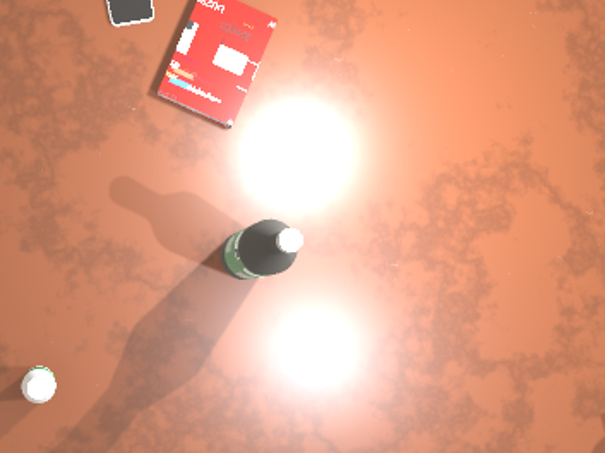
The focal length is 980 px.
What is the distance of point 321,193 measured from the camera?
1.559 metres

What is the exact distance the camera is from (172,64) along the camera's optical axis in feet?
4.914

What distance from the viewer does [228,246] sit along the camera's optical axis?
1.444 metres

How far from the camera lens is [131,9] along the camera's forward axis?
150.2cm

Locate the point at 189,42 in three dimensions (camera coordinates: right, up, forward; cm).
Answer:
(-17.5, 28.6, 150.8)

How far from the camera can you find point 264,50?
1.538 meters

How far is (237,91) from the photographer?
1519 mm

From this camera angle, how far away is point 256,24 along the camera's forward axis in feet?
5.043

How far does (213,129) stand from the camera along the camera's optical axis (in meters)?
1.526

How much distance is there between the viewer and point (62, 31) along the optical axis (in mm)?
1480
